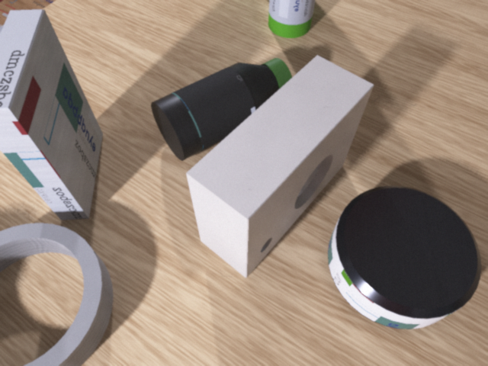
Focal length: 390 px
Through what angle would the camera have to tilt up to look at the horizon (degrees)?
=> about 58 degrees
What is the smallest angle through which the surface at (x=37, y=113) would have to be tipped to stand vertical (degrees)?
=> about 0 degrees
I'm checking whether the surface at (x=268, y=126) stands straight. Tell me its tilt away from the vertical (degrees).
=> about 90 degrees
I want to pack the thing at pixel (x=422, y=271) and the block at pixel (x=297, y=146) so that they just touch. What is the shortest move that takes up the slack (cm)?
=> about 2.5cm
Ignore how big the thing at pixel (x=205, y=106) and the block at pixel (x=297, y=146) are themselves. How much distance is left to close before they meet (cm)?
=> about 2.8cm
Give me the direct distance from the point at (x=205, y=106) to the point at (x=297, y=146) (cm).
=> about 9.5cm
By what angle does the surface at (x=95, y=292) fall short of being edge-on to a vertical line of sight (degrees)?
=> about 90 degrees
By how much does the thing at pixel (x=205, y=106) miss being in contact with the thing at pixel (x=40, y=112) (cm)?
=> about 4.4cm
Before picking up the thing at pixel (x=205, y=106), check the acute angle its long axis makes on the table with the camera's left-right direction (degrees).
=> about 35 degrees
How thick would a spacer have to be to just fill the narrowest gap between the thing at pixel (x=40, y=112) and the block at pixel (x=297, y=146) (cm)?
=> about 8.2cm
